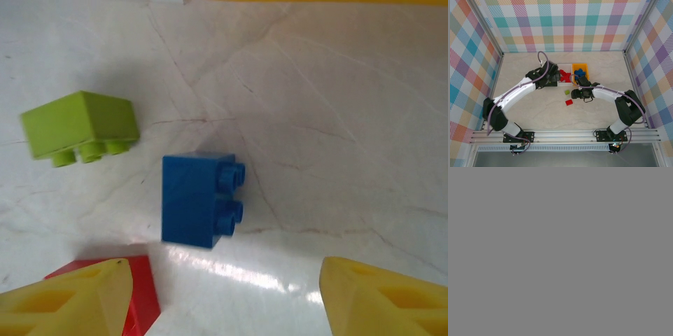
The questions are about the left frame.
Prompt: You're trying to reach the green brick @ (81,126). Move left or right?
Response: Left.

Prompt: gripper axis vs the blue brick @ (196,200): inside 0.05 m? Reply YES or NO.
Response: YES.

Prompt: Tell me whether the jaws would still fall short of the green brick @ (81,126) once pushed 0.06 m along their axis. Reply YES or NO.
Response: NO.

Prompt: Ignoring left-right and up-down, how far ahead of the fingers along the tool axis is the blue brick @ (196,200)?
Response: 12 mm.

